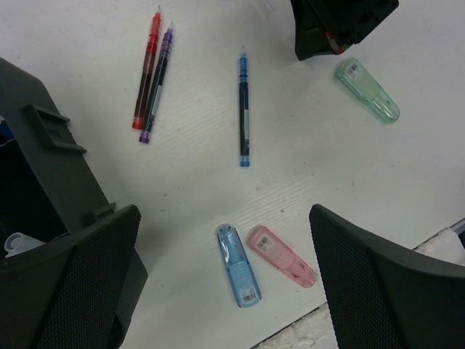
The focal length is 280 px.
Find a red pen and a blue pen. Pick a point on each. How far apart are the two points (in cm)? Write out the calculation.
Red pen: at (149, 61), depth: about 27.5 cm
Blue pen: at (243, 61), depth: about 28.7 cm
Difference across the image: about 9.2 cm
Depth difference = 28.7 - 27.5 = 1.2 cm
Distance = sqrt(difference across the image^2 + depth difference^2) = sqrt(9.2^2 + 1.2^2) = 9.3 cm
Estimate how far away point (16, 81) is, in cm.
21.3
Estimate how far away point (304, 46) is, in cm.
27.5
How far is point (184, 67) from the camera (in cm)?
28.5
